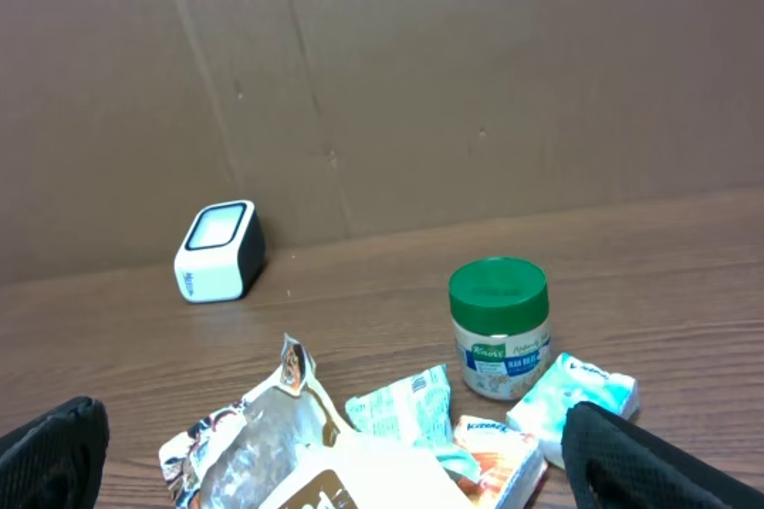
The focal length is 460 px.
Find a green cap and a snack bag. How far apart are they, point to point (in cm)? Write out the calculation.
Green cap: at (497, 286), depth ~ 31.5 cm
Snack bag: at (504, 448), depth ~ 26.4 cm
Difference in the image plane ~ 9.0 cm
Depth difference = 31.5 - 26.4 = 5.1 cm
Total distance = sqrt(difference in the image plane**2 + depth difference**2) = sqrt(9.0**2 + 5.1**2) = 10.3 cm
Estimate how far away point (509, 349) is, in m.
0.305
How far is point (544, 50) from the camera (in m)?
0.506
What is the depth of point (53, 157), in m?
0.725
